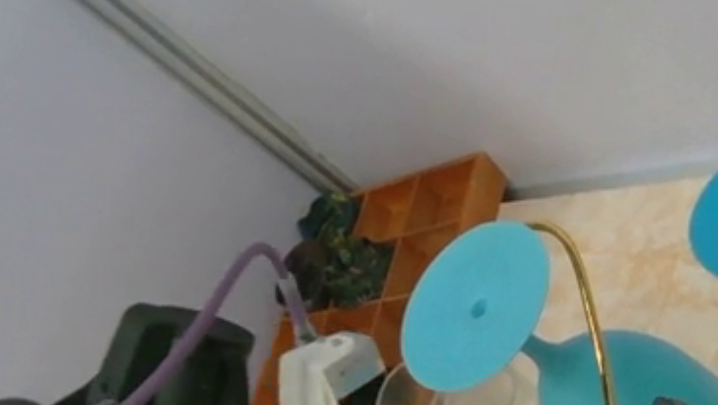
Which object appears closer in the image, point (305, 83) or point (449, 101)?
point (449, 101)

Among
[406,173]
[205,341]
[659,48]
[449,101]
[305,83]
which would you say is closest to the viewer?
[205,341]

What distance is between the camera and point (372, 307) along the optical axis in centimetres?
89.6

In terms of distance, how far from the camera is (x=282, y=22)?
2.853ft

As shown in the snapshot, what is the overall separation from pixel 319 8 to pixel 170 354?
46.9 cm

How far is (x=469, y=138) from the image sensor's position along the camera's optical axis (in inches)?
35.88

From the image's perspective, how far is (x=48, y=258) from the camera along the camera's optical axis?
0.87 metres

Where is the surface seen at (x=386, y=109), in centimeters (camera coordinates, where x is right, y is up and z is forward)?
(3.1, 9.8, 92.7)

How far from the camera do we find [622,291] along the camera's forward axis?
73.3 cm

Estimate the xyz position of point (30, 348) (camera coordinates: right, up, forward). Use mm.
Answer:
(-321, -145, 843)

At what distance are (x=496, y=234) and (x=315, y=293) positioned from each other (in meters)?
0.62

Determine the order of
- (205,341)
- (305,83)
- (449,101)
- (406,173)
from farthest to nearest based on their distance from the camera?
1. (406,173)
2. (305,83)
3. (449,101)
4. (205,341)

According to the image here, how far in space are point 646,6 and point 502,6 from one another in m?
0.12

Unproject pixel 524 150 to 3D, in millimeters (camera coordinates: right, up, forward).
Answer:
(173, 53, 890)

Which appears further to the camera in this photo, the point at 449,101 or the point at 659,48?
the point at 449,101

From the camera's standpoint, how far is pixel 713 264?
0.910 ft

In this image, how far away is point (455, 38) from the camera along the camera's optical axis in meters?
0.79

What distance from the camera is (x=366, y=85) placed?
903mm

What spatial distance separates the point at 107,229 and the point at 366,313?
285mm

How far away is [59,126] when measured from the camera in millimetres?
891

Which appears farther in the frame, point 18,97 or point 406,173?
point 406,173

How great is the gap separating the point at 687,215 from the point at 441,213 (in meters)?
0.29

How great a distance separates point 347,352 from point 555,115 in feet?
1.34
